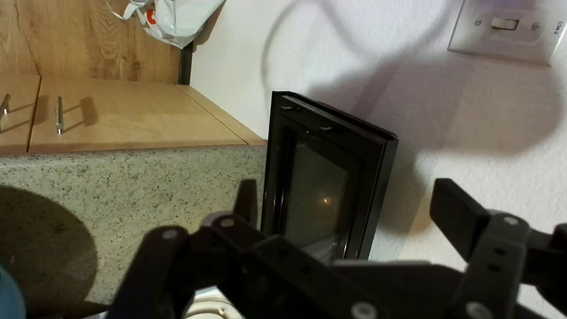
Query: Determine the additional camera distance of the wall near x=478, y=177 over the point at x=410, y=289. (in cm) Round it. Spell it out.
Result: thirty-one centimetres
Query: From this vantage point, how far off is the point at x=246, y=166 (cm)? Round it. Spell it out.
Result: sixty-five centimetres
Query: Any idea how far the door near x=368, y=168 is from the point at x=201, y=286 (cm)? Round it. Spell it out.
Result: thirty-five centimetres
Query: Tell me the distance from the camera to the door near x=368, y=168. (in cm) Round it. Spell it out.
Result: forty-three centimetres
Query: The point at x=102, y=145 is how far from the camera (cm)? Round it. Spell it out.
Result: sixty-one centimetres
